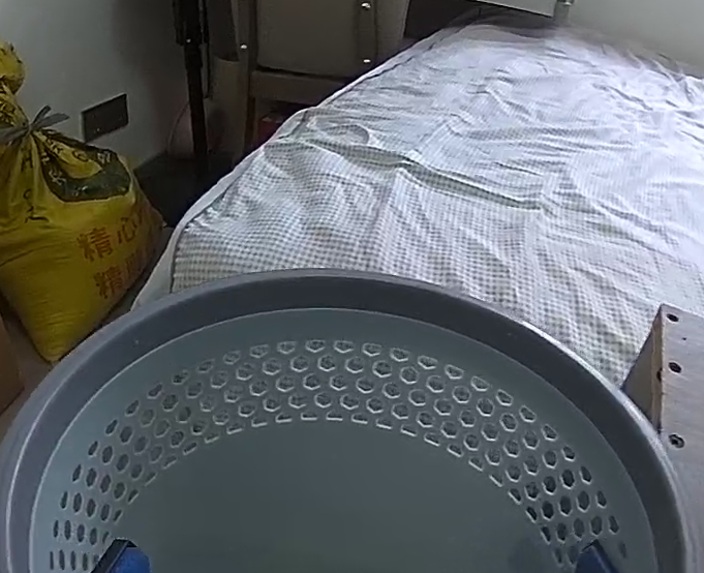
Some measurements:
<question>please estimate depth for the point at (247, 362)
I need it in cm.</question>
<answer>31.8 cm</answer>
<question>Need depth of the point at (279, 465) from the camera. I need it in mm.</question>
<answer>352 mm</answer>
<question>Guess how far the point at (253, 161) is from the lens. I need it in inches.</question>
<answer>27.3 in</answer>
